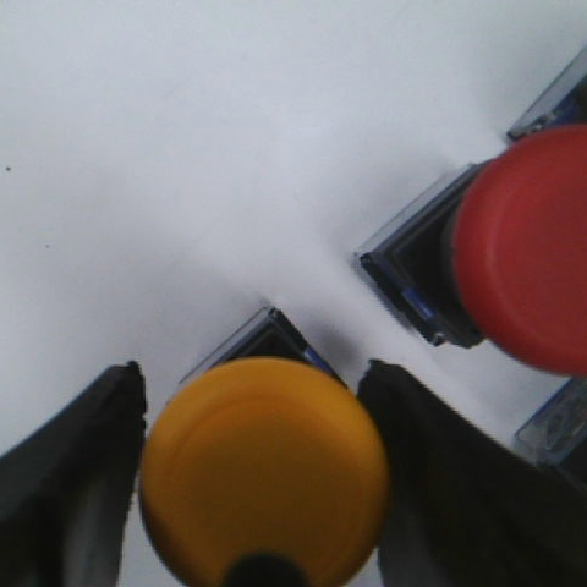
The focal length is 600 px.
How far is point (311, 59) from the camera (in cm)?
16.4
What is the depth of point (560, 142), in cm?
9.0
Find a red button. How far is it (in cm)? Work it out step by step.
Pixel: (549, 232)
Opposite edges: (547, 131), (547, 369)
Span in the image = 369 - 131 = 238 px
Real span ≈ 3.6 cm
Distance from the camera = focal length * real span / span in the image = 600 * 3.6 / 238 = 9.1 cm
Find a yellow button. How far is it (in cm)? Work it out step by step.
Pixel: (267, 461)
Opposite edges: (141, 472), (387, 472)
Span in the image = 387 - 141 = 246 px
Real span ≈ 3.8 cm
Distance from the camera = focal length * real span / span in the image = 600 * 3.8 / 246 = 9.3 cm
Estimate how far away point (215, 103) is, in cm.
16.3
